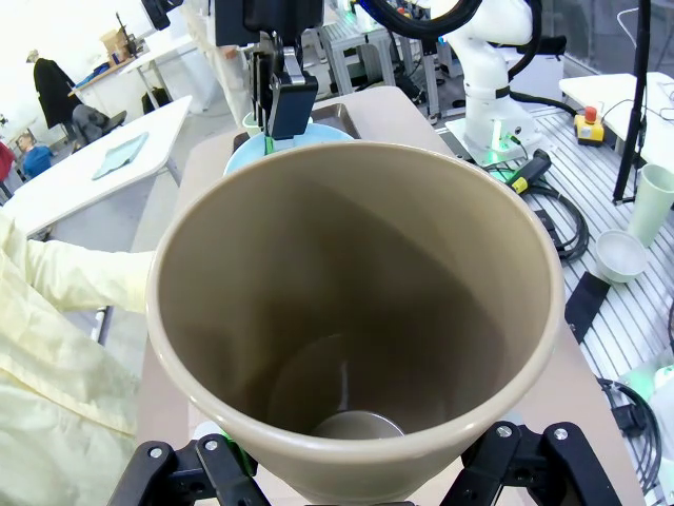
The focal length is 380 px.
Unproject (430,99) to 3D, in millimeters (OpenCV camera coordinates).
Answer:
(621, -1041, 2314)

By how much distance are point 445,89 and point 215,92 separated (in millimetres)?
2513

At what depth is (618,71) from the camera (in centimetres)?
245.4

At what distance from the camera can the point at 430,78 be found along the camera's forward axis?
7.206 ft

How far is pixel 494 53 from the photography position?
2.450ft

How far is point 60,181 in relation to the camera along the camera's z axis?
1.25 m

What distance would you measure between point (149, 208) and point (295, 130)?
2.75 m

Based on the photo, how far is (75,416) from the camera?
0.39 metres

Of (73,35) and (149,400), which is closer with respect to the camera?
(149,400)

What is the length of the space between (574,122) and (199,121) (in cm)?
349.4

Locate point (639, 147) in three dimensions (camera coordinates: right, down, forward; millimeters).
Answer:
(551, -201, 514)

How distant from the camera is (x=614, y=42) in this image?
2335 mm

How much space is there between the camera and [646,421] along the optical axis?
0.38 meters

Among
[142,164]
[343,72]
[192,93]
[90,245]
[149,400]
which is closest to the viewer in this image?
[149,400]

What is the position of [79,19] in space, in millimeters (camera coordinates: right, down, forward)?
(-3294, -3067, 3403)

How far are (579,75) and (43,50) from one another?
6470mm

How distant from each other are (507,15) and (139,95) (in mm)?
4044

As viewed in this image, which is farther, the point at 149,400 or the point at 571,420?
the point at 149,400

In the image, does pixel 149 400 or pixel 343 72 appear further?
pixel 343 72

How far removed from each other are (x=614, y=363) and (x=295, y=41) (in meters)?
0.63

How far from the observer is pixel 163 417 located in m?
0.46

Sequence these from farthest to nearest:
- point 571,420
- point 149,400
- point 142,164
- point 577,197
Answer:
1. point 142,164
2. point 577,197
3. point 149,400
4. point 571,420

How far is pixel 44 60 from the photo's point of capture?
3.61 meters
